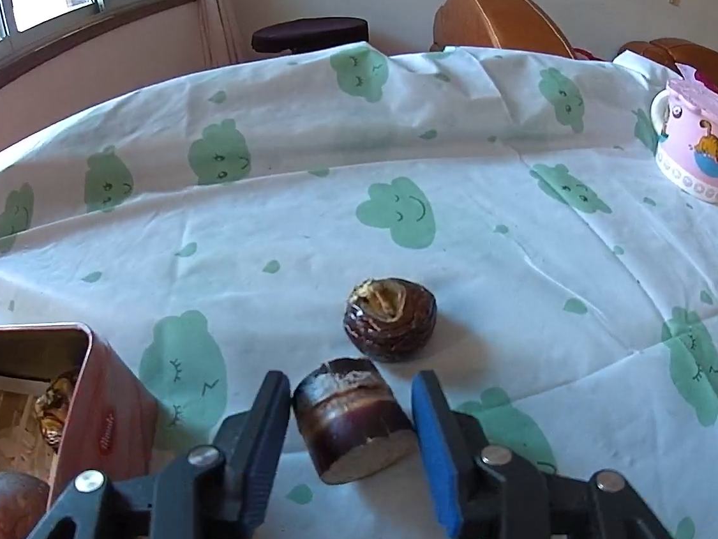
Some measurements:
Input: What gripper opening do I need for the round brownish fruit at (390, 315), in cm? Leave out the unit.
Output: 3.5
